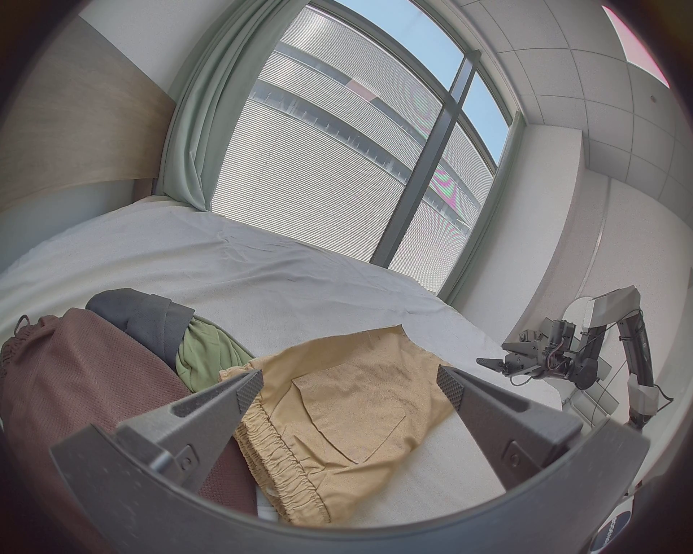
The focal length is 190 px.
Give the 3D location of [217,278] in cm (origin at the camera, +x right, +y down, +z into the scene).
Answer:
(-28.1, 0.2, 35.7)

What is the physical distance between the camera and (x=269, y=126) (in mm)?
815

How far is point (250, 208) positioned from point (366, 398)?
1.104m

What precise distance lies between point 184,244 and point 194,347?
385 millimetres

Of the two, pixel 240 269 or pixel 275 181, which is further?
pixel 275 181

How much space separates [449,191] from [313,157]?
128.0cm

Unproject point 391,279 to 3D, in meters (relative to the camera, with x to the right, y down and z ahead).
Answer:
(0.290, 0.013, 1.195)

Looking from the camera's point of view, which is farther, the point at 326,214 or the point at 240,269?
the point at 326,214

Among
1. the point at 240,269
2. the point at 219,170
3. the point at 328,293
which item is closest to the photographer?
the point at 240,269

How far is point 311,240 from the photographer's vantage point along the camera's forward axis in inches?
49.41

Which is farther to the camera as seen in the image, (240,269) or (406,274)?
(406,274)

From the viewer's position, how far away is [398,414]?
8.51 inches

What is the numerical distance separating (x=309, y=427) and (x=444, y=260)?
207.3cm

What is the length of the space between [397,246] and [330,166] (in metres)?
0.811

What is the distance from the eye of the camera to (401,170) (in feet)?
4.392

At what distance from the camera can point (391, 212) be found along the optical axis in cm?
147.6

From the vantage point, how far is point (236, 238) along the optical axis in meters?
0.651

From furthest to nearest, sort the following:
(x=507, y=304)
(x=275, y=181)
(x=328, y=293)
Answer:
(x=507, y=304)
(x=275, y=181)
(x=328, y=293)

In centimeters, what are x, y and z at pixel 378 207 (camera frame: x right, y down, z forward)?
(25.2, -54.8, 140.4)

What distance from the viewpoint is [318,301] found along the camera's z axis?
0.495 metres

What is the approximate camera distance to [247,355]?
0.211 metres

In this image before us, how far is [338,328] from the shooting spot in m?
0.418

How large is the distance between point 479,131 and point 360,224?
173.5 cm
